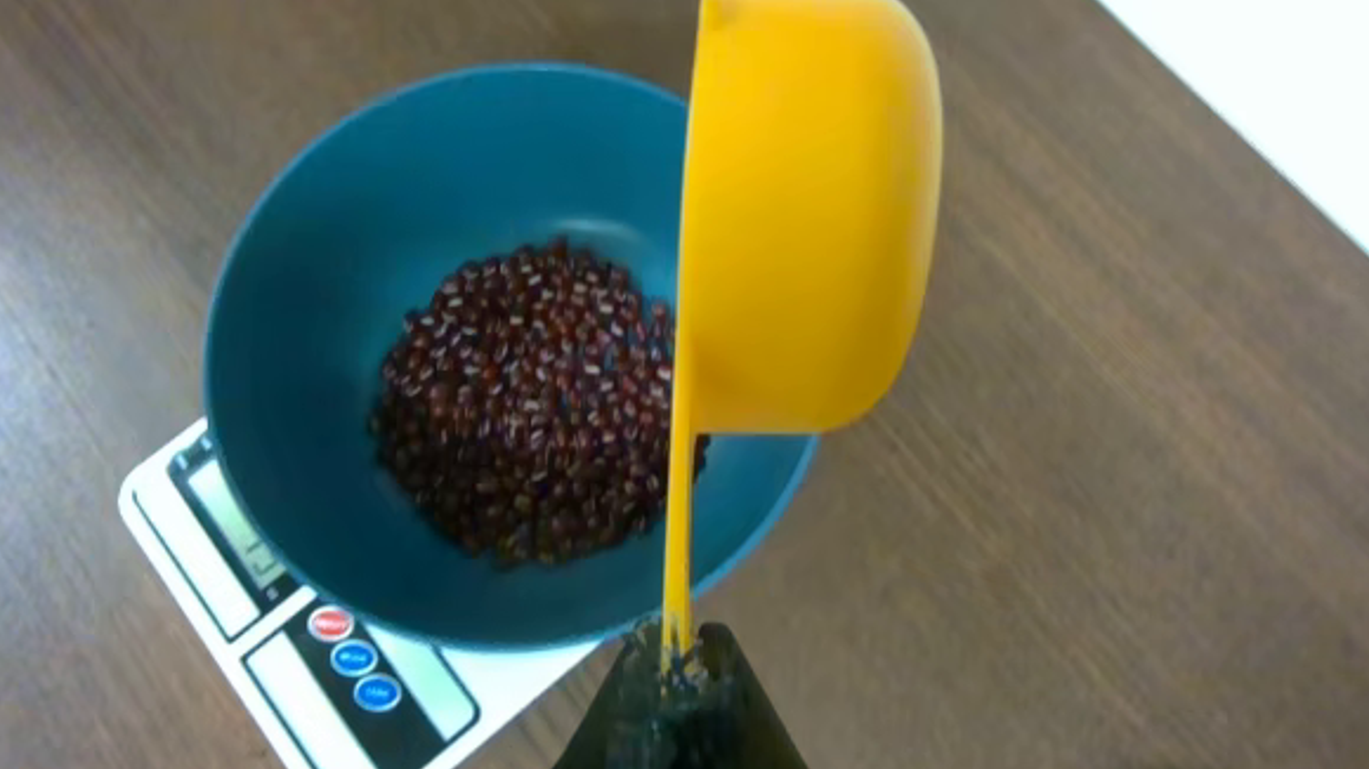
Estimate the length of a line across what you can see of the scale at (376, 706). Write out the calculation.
True size ≈ 14.1 cm
Edges: (138, 542), (481, 740)
Size in pixels = √((481 − 138)² + (740 − 542)²) = 396 px
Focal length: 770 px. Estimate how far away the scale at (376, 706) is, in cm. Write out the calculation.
Depth = focal length × true size ÷ size in pixels = 770 × 14.1 ÷ 396 = 27.4 cm
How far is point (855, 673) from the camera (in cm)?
28.7
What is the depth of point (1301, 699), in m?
0.30
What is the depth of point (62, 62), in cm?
33.4
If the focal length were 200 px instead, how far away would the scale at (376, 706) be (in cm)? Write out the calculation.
Depth = focal length × true size ÷ size in pixels = 200 × 14.1 ÷ 396 = 7.1 cm
